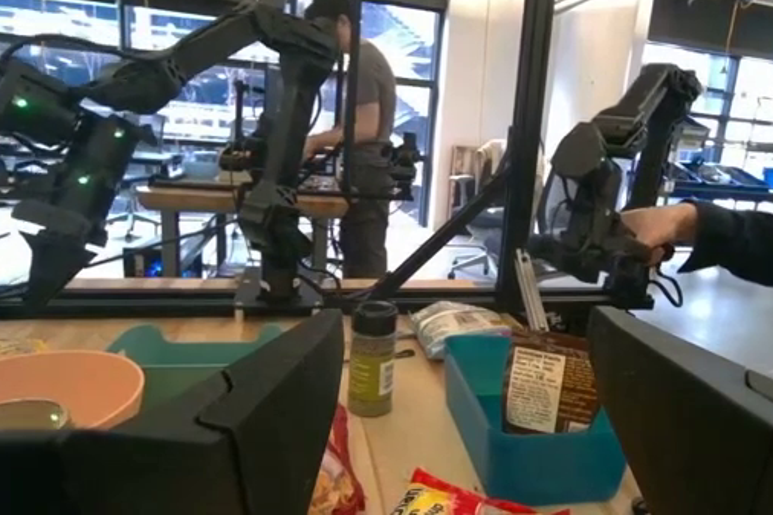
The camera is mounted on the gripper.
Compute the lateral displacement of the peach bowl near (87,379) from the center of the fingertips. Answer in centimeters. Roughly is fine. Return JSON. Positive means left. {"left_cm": 29}
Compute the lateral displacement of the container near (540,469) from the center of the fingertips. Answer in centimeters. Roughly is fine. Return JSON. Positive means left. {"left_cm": -7}
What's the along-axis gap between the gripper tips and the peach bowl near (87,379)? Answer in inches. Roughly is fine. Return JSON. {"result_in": 9}
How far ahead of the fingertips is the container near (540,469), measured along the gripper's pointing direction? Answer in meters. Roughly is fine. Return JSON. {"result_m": 0.19}
